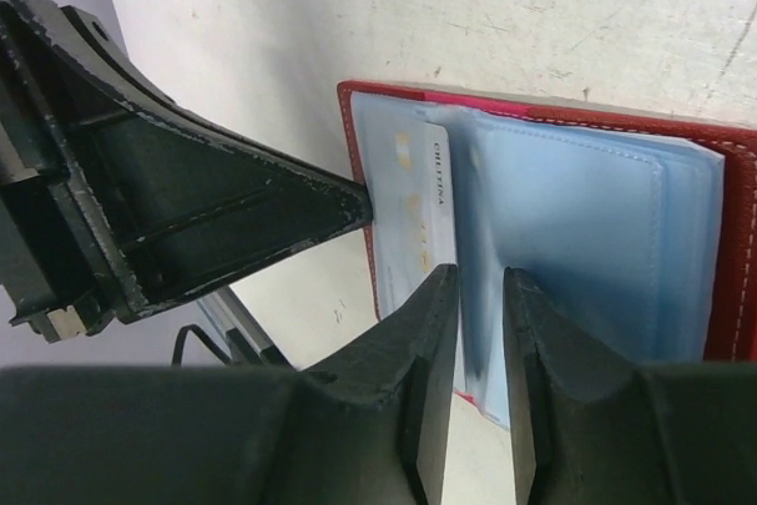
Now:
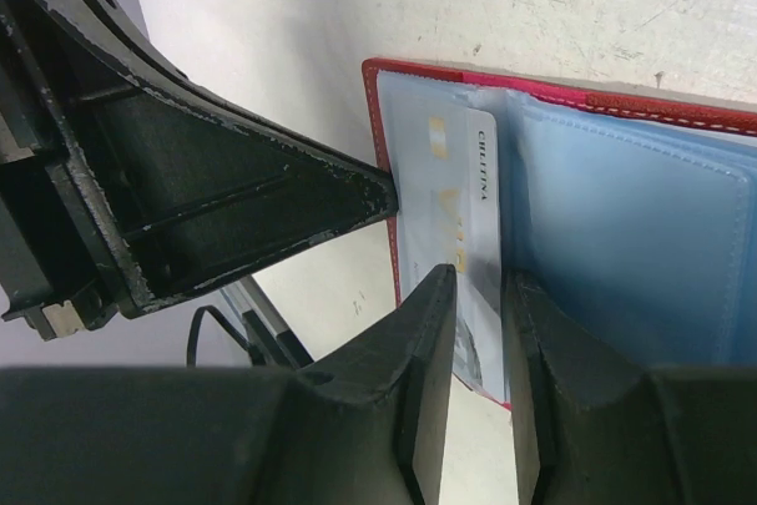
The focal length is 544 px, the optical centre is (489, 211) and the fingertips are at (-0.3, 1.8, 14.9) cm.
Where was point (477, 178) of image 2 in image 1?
[434, 185]
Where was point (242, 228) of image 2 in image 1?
[228, 239]
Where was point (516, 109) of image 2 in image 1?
[469, 121]
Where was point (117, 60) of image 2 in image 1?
[113, 88]
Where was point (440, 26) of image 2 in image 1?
[406, 52]
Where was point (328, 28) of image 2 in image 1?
[305, 53]
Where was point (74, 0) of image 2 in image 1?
[73, 35]
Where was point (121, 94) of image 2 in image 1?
[116, 118]
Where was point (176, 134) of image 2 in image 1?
[166, 153]
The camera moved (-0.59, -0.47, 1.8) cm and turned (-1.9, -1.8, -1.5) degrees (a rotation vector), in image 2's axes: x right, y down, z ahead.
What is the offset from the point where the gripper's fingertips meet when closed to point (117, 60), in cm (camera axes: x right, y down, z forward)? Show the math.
Same point in image 1: (113, 88)
Lens distortion: small
Without the rotation = (113, 88) rotated by (1.9, 1.8, 1.5) degrees = (138, 62)
Parallax in x = 138 − 117 = 21 px
Pixels from centre = 138 − 489 = -351 px
Depth = (focal length × move right − pixels from centre × move ahead) ÷ parallax = (544 × (-0.59) − (-351) × 1.8) ÷ 21 = (-320.96 − (-631.8)) ÷ 21 = 310.84 ÷ 21 = 14.8 cm
Right of the camera ≈ -10.3 cm
Down from the camera ≈ -4.2 cm
From the fingertips = (right, down, depth) − fingertips = (-10.3, -4.2, 14.8) − (-0.3, 1.8, 14.9) = (-10.0, -6.0, -0.1) cm
Between the fingers? no
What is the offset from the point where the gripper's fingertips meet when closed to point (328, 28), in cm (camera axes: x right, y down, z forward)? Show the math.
Same point in image 1: (305, 53)
Lens distortion: small
Without the rotation = (305, 53) rotated by (1.9, 1.8, 1.5) degrees = (326, 30)
Parallax in x = 326 − 328 = -2 px, too small to triangulate
Depth by eye ≈ 20.2 cm
Right of the camera = (x − centre x) × depth ÷ focal length = (328 − 489) × 20.2 ÷ 544 = -6.0 cm
Down from the camera = (y − centre y) × depth ÷ focal length = (28 − 211) × 20.2 ÷ 544 = -6.8 cm
From the fingertips = (right, down, depth) − fingertips = (-6.0, -6.8, 20.2) − (-0.3, 1.8, 14.9) = (-5.7, -8.6, 5.3) cm
Between the fingers? no
